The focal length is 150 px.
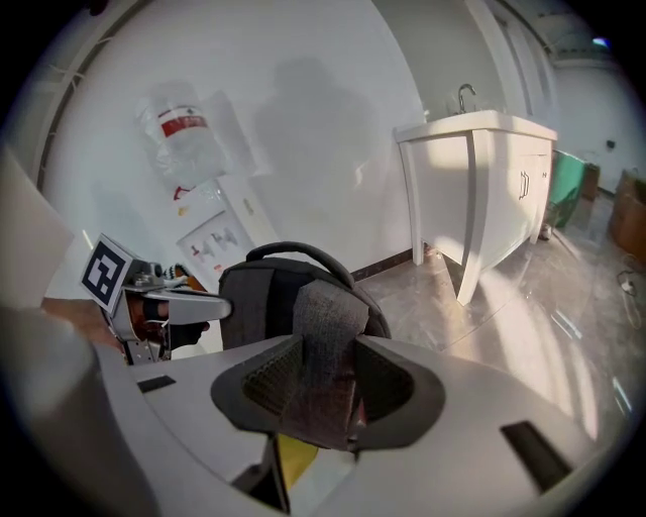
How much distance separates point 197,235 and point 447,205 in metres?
0.963

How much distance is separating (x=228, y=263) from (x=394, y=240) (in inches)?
34.33

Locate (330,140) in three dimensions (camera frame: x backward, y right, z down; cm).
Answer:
(-57.9, 2.0, -53.1)

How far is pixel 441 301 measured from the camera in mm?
730

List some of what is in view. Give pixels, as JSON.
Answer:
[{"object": "backpack", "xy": [267, 294]}]

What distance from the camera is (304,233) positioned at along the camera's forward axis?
2.580 ft

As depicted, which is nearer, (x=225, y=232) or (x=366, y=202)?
(x=225, y=232)

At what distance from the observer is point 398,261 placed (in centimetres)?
99.0

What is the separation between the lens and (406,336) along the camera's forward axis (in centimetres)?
66.7

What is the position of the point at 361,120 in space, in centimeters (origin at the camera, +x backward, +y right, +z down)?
(-54.3, 16.4, -63.6)

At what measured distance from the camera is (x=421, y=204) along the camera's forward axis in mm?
694

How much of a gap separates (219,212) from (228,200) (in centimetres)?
4.7

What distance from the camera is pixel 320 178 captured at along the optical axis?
65.9 cm

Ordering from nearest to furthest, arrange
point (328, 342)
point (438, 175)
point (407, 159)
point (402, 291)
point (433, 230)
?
1. point (328, 342)
2. point (438, 175)
3. point (407, 159)
4. point (433, 230)
5. point (402, 291)

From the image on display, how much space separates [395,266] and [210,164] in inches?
45.11

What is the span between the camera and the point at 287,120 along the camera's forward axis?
509 mm

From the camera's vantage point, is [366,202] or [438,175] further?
[366,202]

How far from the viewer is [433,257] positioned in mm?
974
